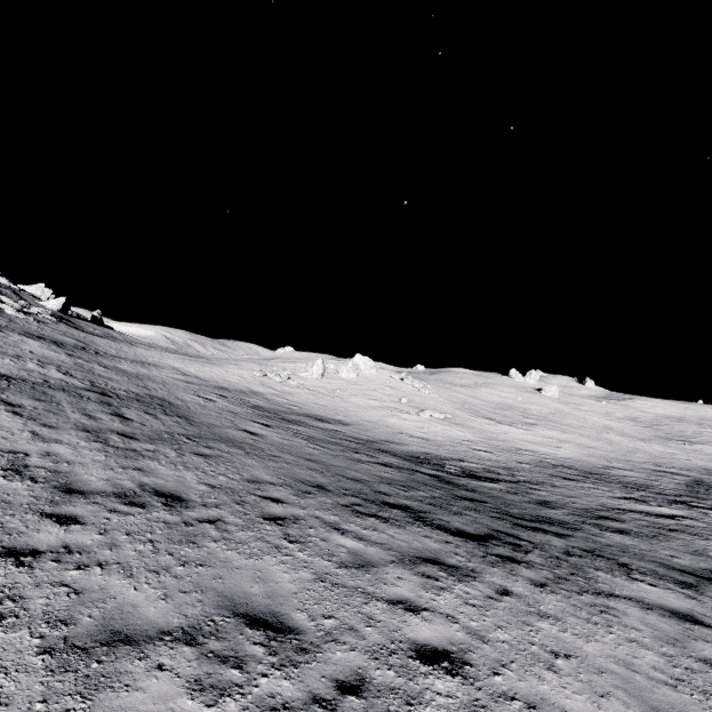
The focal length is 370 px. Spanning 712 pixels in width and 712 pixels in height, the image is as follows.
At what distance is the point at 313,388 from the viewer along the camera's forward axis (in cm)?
3847

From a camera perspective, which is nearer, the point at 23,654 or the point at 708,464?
the point at 23,654

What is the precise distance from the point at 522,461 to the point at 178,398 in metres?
22.8

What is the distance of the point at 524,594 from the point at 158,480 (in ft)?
26.8

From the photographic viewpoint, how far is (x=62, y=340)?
27460 mm

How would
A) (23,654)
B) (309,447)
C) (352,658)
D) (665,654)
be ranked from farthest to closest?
(309,447)
(665,654)
(352,658)
(23,654)

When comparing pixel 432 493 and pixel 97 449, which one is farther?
pixel 432 493

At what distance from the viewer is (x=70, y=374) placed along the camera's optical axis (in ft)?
56.2

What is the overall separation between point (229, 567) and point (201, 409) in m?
13.6

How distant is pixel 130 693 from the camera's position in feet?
11.7

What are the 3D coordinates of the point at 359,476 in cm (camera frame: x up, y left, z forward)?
(-440, -12, 1332)

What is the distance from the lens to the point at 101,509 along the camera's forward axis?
668cm

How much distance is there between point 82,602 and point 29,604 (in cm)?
54

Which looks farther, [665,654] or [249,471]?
[249,471]

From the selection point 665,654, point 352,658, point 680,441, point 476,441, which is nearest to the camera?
point 352,658

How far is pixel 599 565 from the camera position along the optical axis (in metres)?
9.71

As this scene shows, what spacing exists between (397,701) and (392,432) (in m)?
24.0

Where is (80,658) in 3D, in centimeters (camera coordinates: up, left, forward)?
(-314, 284, 378)

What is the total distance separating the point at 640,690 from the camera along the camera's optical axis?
524 centimetres

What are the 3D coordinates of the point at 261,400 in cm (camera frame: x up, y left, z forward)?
(-349, 729, 2806)

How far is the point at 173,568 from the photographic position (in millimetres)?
5527

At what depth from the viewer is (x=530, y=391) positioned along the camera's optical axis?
73093mm

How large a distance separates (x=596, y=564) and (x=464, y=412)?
32.6 m
